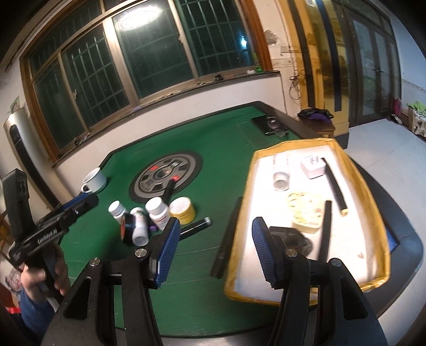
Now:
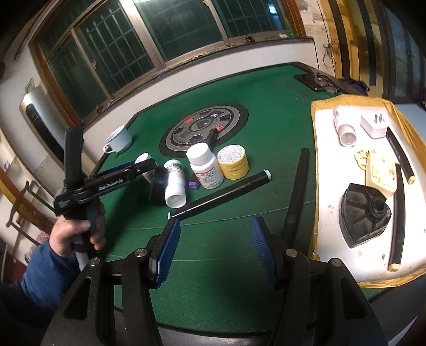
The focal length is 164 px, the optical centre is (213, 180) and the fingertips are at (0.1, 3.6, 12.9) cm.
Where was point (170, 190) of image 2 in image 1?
[136, 232]
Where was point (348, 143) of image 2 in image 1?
[282, 187]
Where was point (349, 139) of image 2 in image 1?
[281, 184]
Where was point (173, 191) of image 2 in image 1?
[138, 233]
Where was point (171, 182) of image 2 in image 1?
[136, 226]
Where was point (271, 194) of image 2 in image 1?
[210, 236]
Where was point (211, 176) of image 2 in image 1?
[164, 222]
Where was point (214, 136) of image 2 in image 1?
[171, 187]
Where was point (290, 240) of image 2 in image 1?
[218, 272]
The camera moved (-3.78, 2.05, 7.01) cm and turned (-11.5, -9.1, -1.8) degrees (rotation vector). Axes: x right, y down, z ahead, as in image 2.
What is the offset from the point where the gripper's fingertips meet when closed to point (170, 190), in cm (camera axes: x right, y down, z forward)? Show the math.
In image 1: (136, 232)
Lens distortion: too large to triangulate
Depth ≈ 21.7 cm
Right of the camera = (x - centre x) · depth / focal length = (170 - 213) · 21.7 / 164 = -5.7 cm
Down from the camera = (y - centre y) · depth / focal length = (190 - 180) · 21.7 / 164 = 1.3 cm
Offset = (right, down, depth) - fingertips = (-5.7, 1.3, 21.7) - (0.1, 3.6, 12.9) = (-5.8, -2.3, 8.8) cm
Would the fingertips close on that exact spot? no
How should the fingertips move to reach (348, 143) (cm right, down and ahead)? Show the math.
In image 1: (282, 187)
Lens distortion: too large to triangulate
Depth ≈ 17.7 cm
Right of the camera ≈ 20.0 cm
Down from the camera ≈ -5.4 cm
Offset = (right, down, depth) - fingertips = (20.0, -5.4, 17.7) - (0.1, 3.6, 12.9) = (19.9, -9.0, 4.8) cm
Would the fingertips close on that exact spot? no
